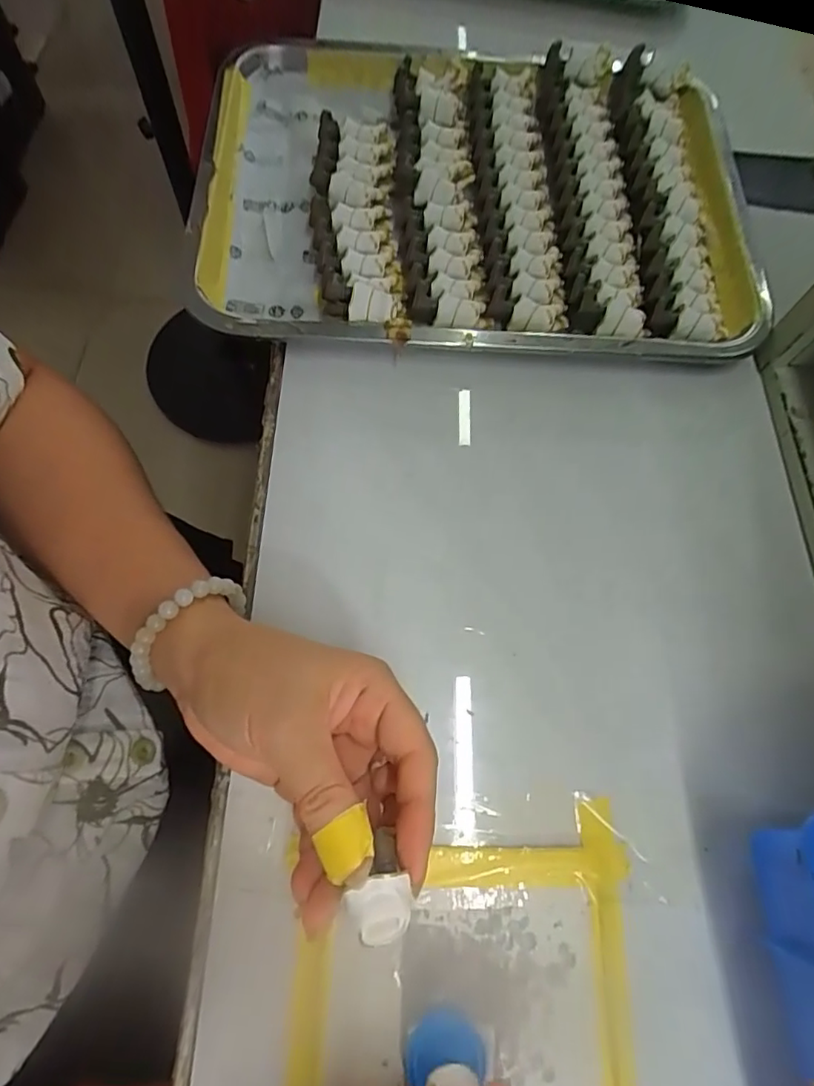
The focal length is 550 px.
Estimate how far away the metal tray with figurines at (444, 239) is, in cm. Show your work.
Edge pixels: (186, 224), (755, 254)
Actual span ~ 37.2 cm
Apparent span = sqrt((755 - 186)**2 + (254 - 224)**2) = 570 px
Distance = focal length * actual span / apparent span = 550 * 37.2 / 570 = 35.9 cm
